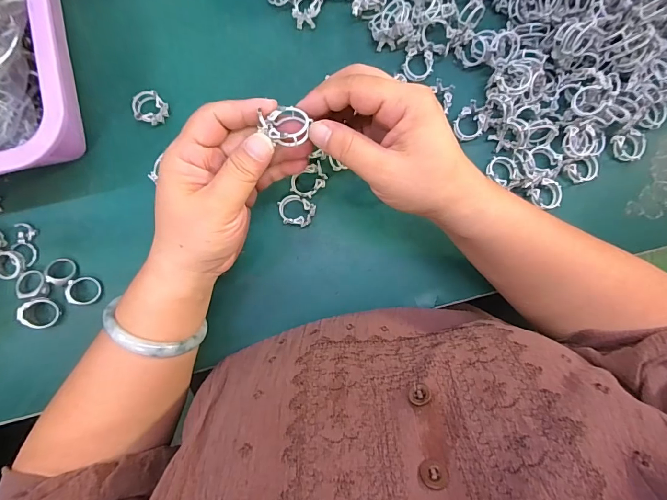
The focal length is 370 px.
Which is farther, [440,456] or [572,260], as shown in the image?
[572,260]

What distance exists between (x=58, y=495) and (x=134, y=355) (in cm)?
8.3

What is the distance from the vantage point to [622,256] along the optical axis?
0.250 m

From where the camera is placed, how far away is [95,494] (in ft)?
0.708

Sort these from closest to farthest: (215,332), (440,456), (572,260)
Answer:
1. (440,456)
2. (572,260)
3. (215,332)

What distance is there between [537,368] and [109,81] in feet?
1.307

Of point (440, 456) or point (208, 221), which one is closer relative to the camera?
point (440, 456)

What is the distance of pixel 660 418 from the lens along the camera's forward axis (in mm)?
176

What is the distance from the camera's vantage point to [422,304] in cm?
32.0

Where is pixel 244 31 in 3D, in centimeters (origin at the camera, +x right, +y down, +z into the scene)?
(-8.2, -20.2, 33.8)

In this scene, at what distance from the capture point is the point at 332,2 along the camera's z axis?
0.333 m

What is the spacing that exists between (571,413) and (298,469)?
0.133 meters

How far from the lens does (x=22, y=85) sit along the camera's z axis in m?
0.271

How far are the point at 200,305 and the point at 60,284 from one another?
145 mm

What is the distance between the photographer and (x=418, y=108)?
206mm

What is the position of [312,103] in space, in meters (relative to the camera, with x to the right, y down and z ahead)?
(-0.013, -0.090, 0.224)

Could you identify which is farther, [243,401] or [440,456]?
[243,401]

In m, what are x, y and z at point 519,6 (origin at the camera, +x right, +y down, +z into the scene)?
(0.165, -0.216, 0.324)

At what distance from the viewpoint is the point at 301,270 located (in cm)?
32.0

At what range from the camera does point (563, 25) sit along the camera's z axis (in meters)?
0.306

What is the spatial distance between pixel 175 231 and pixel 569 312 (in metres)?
0.266

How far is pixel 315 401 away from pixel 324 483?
0.042 metres

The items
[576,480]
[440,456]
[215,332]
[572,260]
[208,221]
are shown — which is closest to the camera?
[576,480]
